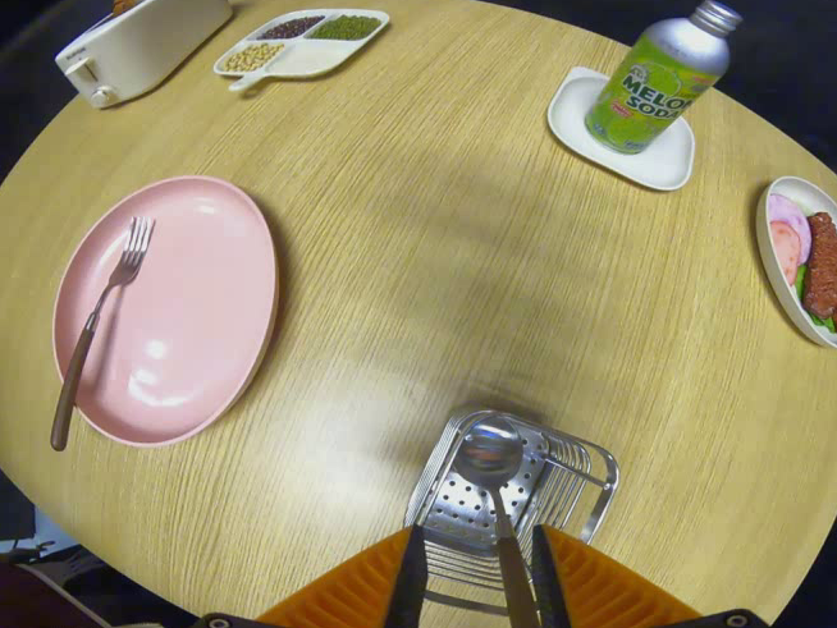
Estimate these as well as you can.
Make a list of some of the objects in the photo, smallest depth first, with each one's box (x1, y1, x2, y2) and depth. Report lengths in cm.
fork: [51, 216, 155, 450], 22.3 cm
pink plate: [52, 177, 278, 446], 23.0 cm
metal wire rack: [406, 409, 619, 615], 26.3 cm
white divided dish: [548, 67, 695, 191], 29.5 cm

